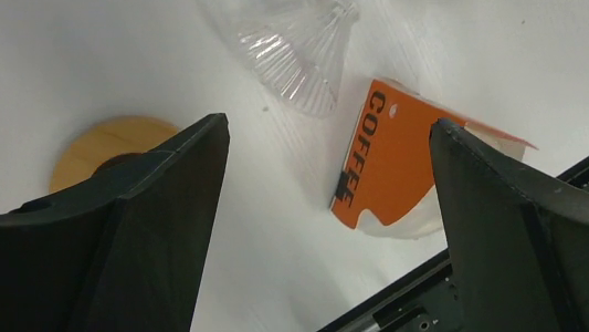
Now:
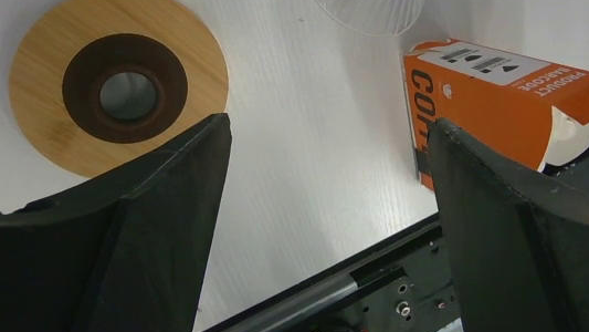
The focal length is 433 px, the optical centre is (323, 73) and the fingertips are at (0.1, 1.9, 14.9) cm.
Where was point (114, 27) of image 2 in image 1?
[113, 151]
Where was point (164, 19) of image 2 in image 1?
[148, 136]
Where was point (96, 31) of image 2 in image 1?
[101, 157]
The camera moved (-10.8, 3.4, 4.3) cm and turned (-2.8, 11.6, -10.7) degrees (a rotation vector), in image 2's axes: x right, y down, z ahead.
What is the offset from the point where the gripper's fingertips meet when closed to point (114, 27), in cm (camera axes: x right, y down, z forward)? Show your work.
Same point in image 1: (113, 151)
Lens distortion: small
Corrected for the turn = (113, 151) rotated by (2.8, -11.6, 10.7) degrees = (-18, 84)
Parallax in x = -18 - 114 = -132 px
Pixels from centre = -18 - 323 = -341 px
Depth = (focal length * move right - pixels from centre * move ahead) / parallax = (433 * (-10.8) - (-341) * 4.3) / (-132) = (-4676.4 - (-1466.3)) / (-132) = -3210.1 / (-132) = 24.3 cm
Right of the camera ~ -11.9 cm
Down from the camera ~ -2.6 cm
From the fingertips = (right, down, depth) - fingertips = (-11.9, -2.6, 24.3) - (0.1, 1.9, 14.9) = (-12.0, -4.5, 9.4) cm
Between the fingers? no
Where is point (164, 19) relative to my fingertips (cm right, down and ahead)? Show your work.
Same point in image 1: (148, 136)
Lens distortion: small
Corrected for the turn = (148, 136) rotated by (2.8, -11.6, 10.7) degrees = (29, 75)
Parallax in x = 29 - 164 = -135 px
Pixels from centre = 29 - 323 = -294 px
Depth = (focal length * move right - pixels from centre * move ahead) / parallax = (433 * (-10.8) - (-294) * 4.3) / (-135) = (-4676.4 - (-1264.2)) / (-135) = -3412.2 / (-135) = 25.3 cm
Right of the camera = (x - centre x) * depth / focal length = (164 - 323) * 25.3 / 433 = -9.3 cm
Down from the camera = (y - centre y) * depth / focal length = (19 - 73) * 25.3 / 433 = -3.2 cm
From the fingertips = (right, down, depth) - fingertips = (-9.3, -3.2, 25.3) - (0.1, 1.9, 14.9) = (-9.4, -5.1, 10.4) cm
Between the fingers? no
